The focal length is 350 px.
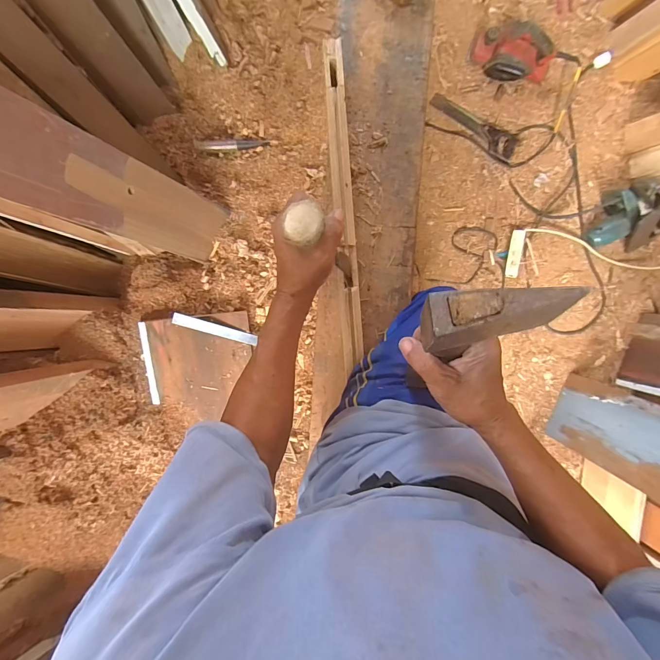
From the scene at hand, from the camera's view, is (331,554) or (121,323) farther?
(121,323)

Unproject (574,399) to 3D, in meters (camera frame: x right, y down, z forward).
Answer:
(0.833, 0.236, 1.206)

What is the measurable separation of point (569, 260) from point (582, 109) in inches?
20.12

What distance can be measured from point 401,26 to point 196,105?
66.6cm

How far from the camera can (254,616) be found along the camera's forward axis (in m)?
0.20

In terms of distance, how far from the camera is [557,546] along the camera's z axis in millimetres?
338

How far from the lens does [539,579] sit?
27.0 cm

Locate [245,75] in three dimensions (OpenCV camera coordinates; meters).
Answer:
(-0.251, -0.759, 1.055)

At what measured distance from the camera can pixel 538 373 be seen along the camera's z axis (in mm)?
1299

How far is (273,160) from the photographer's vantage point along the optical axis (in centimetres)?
103.7

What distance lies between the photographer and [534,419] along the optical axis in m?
1.31

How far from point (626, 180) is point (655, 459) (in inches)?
35.32

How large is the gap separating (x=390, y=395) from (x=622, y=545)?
0.28 metres

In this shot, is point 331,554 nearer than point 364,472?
Yes

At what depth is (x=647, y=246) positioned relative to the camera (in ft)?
4.10

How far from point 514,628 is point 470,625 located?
0.100 ft

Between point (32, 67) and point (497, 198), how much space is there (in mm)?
1279

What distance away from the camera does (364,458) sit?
17.95 inches

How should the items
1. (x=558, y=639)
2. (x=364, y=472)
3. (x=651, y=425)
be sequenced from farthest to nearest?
1. (x=651, y=425)
2. (x=364, y=472)
3. (x=558, y=639)

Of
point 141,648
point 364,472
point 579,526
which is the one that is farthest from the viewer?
point 364,472

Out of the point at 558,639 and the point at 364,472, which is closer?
the point at 558,639

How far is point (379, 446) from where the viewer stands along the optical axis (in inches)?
18.51

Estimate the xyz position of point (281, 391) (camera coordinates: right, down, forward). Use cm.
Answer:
(-5.8, 7.3, 42.3)
